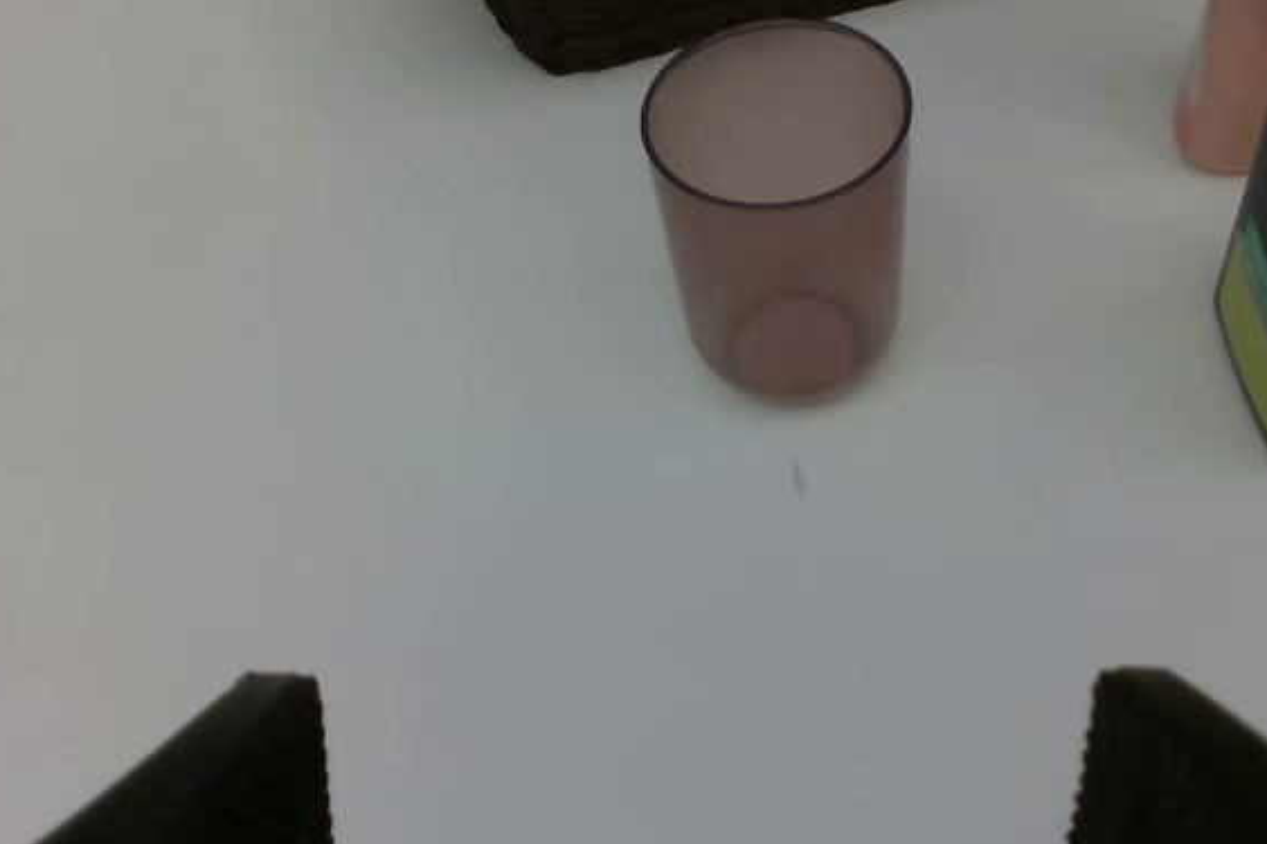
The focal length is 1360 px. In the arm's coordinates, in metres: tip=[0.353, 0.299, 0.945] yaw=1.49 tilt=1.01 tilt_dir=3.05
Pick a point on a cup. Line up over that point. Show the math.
Cup: pixel (779, 208)
Going straight down, the gripper lands: below the picture
Error right in the picture ≈ 0.025 m
Error up in the picture ≈ 0.169 m
Picture right, in the arm's axes = (cos(yaw), sin(yaw)) = (cos(1.49), sin(1.49)) = (0.081, 0.997)
Picture up, in the arm's axes = (-sin(yaw), cos(yaw)) = (-0.997, 0.081)
Move = error right · picture right + error up · picture up = 0.025 · (0.081, 0.997) + 0.169 · (-0.997, 0.081) = (-0.166, 0.039) m
Target = tip + move = (0.353, 0.299) + (-0.166, 0.039) = (0.187, 0.338) m
Distance to move = √((-0.166)² + 0.039²) = 0.171 m
Lined up before the move (within 0.02 m)? 0.171 ≥ 0.02, so no
